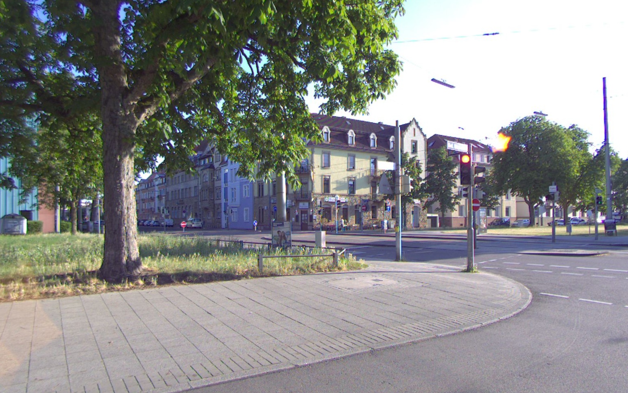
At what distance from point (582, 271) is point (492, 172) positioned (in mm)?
56152

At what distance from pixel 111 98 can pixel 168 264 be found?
11.4 ft

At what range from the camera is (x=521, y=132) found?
62566 mm

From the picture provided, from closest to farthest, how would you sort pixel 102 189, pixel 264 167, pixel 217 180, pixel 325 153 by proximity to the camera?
pixel 102 189 → pixel 264 167 → pixel 325 153 → pixel 217 180

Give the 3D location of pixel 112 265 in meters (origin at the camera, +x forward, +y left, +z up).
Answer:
(7.46, 3.83, -1.24)

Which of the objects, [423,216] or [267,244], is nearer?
[267,244]

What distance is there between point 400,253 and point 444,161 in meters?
36.7

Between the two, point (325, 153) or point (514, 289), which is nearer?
point (514, 289)

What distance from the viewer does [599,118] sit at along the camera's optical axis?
31.6 metres

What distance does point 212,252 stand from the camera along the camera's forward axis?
41.2ft

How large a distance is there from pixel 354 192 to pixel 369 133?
928cm

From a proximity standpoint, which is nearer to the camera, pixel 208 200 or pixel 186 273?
pixel 186 273

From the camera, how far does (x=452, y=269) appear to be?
1049cm

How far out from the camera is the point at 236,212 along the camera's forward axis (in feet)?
230

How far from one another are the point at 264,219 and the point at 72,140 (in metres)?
50.6

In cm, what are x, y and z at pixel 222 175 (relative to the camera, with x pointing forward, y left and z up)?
(7545, 1735, 378)

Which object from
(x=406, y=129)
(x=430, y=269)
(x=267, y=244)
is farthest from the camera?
(x=406, y=129)

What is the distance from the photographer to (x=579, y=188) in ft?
206

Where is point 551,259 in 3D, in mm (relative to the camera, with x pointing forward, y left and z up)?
(13385, -7819, -1993)

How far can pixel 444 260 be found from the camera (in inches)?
545

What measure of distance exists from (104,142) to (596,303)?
9.17 m

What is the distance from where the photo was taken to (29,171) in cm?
1205

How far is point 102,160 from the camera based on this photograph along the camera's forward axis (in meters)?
7.52
